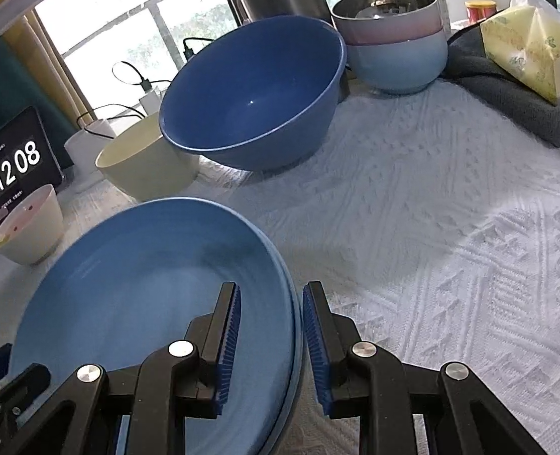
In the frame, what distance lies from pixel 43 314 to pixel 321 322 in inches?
7.40

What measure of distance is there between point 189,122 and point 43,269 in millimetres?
253

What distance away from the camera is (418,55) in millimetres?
239

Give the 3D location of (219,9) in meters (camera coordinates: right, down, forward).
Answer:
(-0.371, -1.364, 1.556)

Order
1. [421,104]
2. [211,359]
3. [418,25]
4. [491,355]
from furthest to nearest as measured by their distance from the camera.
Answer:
[421,104]
[418,25]
[491,355]
[211,359]

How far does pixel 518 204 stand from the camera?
15.1 cm

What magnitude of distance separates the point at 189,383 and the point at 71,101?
1.850 ft

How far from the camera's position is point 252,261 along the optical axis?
0.502ft

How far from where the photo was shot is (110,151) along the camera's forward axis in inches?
12.10

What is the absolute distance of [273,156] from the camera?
221mm

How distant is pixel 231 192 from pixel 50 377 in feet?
0.691

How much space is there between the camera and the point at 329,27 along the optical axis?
212 mm

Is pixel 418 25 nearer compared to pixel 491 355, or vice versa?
pixel 491 355

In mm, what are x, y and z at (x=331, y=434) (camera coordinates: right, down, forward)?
(23, 93, 114)

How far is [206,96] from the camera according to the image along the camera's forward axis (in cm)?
27.5

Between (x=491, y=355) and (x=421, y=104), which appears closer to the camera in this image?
(x=491, y=355)

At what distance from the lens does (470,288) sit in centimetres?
13.5

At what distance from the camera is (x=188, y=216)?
0.181 metres

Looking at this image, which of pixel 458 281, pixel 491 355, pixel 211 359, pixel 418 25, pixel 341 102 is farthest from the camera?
pixel 341 102

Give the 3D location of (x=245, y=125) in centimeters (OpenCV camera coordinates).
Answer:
(-3.3, -9.9, 28.6)

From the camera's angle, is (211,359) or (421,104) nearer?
(211,359)

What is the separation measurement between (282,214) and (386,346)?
0.125 m

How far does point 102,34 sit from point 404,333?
7.224 ft
